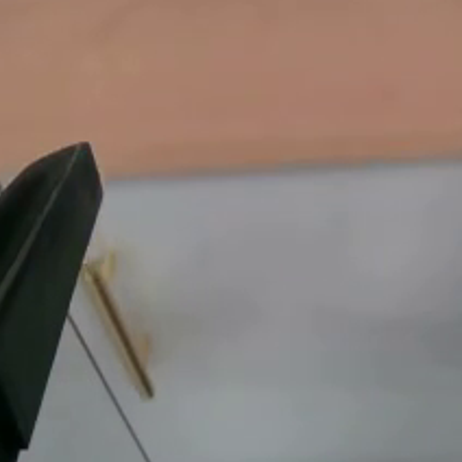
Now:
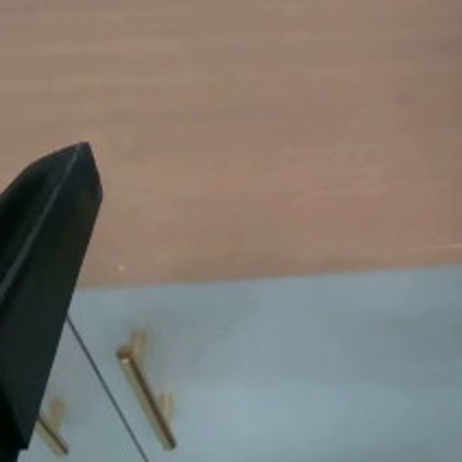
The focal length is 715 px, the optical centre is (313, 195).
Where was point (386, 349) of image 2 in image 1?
[397, 261]
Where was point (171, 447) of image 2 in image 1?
[148, 398]
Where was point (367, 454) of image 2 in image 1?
[371, 407]
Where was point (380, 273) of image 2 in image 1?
[392, 151]
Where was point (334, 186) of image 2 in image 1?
[337, 60]
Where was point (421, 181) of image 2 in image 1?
[440, 57]
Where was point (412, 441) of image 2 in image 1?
[423, 390]
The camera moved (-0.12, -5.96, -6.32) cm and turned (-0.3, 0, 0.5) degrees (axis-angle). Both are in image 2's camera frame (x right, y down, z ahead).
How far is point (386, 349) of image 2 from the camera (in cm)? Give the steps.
Match in image 1: (397, 261)
Lens distortion: small
Corrected for the turn = (397, 261) rotated by (0.3, 0, -0.5) degrees = (398, 256)
Parallax in y = 256 - 349 = -93 px
Pixels from centre = 256 - 195 = 61 px
Depth = (focal length * move down - pixels from centre * move ahead) / parallax = (715 * (-5.96) - 61 * (-6.32)) / (-93) = (-4261.4 - (-385.52)) / (-93) = -3875.88 / (-93) = 41.7 cm
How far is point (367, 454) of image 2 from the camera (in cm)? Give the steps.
Match in image 1: (371, 407)
Lens distortion: small
Corrected for the turn = (371, 407) rotated by (0.3, 0, -0.5) degrees = (373, 402)
Parallax in y = 402 - 454 = -52 px
Pixels from centre = 402 - 195 = 207 px
Depth = (focal length * move down - pixels from centre * move ahead) / parallax = (715 * (-5.96) - 207 * (-6.32)) / (-52) = (-4261.4 - (-1308.24)) / (-52) = -2953.16 / (-52) = 56.8 cm
